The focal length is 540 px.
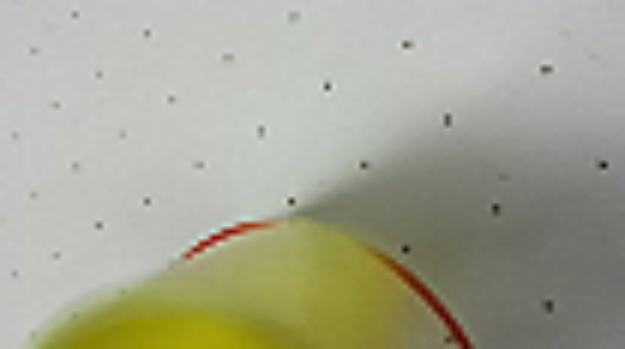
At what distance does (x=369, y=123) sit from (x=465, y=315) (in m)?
0.056

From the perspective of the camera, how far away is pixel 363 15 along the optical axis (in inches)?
5.94

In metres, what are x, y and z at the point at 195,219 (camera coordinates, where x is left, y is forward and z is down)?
(0.038, 0.177, 0.015)

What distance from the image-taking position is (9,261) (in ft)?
0.718

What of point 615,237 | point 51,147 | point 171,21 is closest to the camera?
point 615,237

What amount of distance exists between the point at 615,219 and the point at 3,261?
22.0cm

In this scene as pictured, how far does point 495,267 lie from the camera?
13.8 cm

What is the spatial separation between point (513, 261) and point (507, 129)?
3.3 cm

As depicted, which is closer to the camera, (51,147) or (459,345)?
(459,345)

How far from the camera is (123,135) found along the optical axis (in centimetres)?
19.2

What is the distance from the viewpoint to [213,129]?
0.174 m

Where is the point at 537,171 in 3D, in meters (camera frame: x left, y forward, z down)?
(-0.054, 0.133, -0.001)

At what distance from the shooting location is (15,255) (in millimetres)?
217

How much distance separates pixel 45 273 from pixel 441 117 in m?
0.162

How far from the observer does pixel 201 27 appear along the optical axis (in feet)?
0.574

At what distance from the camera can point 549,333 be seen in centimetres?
13.3

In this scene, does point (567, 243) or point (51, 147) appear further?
point (51, 147)

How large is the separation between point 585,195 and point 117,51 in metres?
0.155

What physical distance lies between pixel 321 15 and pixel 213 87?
0.043m

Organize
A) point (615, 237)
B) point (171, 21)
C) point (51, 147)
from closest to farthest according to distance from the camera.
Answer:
point (615, 237) < point (171, 21) < point (51, 147)

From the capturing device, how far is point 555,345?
13.2 centimetres

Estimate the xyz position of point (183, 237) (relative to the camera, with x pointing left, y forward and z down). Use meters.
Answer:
(0.043, 0.179, 0.021)
